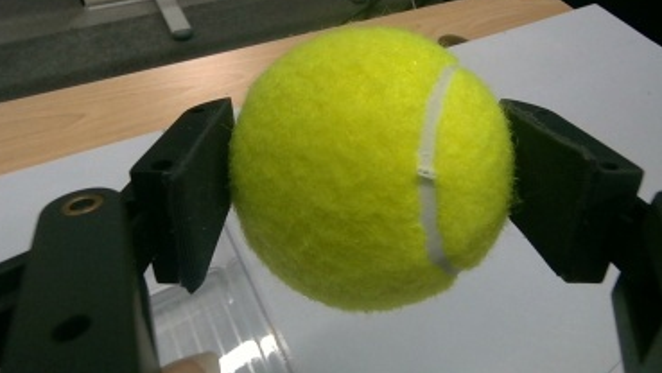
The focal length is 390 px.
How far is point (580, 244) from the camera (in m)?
0.08
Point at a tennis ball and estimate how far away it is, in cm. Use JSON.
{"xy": [372, 149], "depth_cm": 7.6}
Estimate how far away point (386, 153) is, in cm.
7.6
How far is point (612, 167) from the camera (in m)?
0.08
